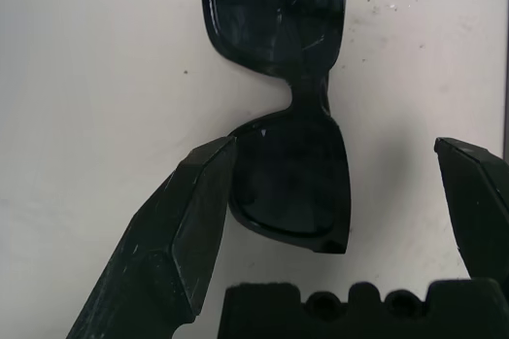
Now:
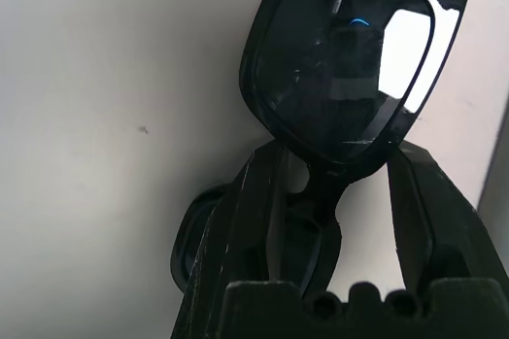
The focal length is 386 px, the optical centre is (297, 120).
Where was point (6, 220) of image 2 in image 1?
[91, 153]
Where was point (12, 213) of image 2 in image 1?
[94, 146]
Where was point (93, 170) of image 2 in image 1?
[149, 108]
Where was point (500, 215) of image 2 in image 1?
out of view
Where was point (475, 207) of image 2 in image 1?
[500, 132]
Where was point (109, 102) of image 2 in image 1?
[155, 49]
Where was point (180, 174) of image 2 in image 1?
[216, 108]
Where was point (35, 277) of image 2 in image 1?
[115, 204]
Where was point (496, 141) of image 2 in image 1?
[505, 62]
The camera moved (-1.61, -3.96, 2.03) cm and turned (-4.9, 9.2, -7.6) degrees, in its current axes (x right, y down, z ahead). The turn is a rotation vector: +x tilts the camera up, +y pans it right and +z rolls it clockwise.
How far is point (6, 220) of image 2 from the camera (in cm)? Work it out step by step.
Same point in image 1: (91, 153)
Lens distortion: too large to triangulate
Depth by eye ~ 10.8 cm
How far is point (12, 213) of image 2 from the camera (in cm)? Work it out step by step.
Same point in image 1: (94, 146)
Lens distortion: too large to triangulate
Depth by eye ~ 10.8 cm
